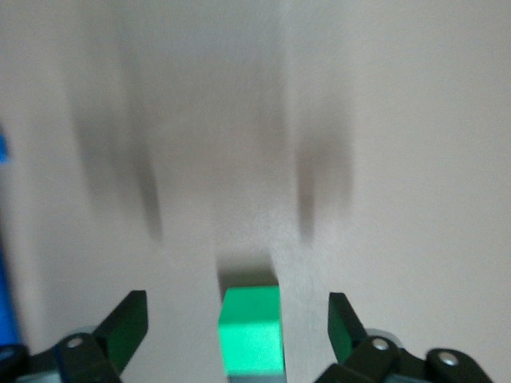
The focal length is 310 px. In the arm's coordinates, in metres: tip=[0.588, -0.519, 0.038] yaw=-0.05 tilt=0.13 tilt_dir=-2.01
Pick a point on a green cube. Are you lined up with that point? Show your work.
Green cube: pixel (251, 331)
Spot straight below the gripper: (245, 274)
Error right in the picture ≈ 0.007 m
Error up in the picture ≈ -0.011 m
Picture right, in the arm's axes = (cos(yaw), sin(yaw)) = (cos(-0.05), sin(-0.05)) = (0.999, -0.050)
Picture up, in the arm's axes = (-sin(yaw), cos(yaw)) = (0.050, 0.999)
Move = error right × picture right + error up × picture up = 0.007 × (0.999, -0.050) + (-0.011) × (0.050, 0.999) = (0.006, -0.011) m
New position = tip + move = (0.588, -0.519) + (0.006, -0.011) = (0.594, -0.530) m
Length of the move = √(0.006² + (-0.011)²) = 0.013 m
Lined up (within 0.02 m)? 0.013 < 0.02, so yes
